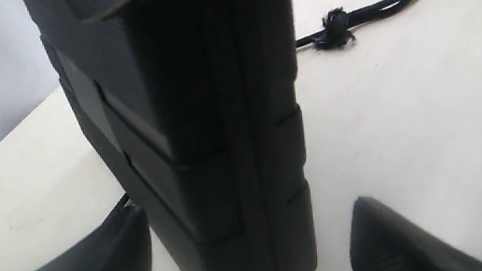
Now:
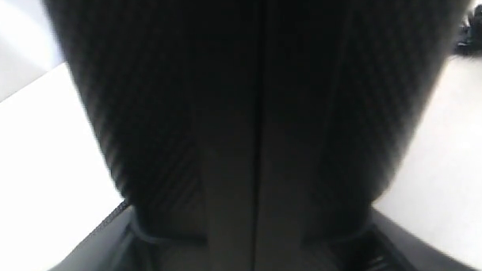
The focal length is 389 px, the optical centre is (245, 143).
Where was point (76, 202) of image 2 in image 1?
[31, 253]
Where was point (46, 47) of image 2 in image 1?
out of view
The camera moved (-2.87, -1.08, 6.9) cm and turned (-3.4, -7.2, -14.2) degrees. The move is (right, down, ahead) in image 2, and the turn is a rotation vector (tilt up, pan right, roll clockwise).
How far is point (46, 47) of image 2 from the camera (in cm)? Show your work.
In image 1: out of view, so can't triangulate
Estimated depth ≈ 41.9 cm
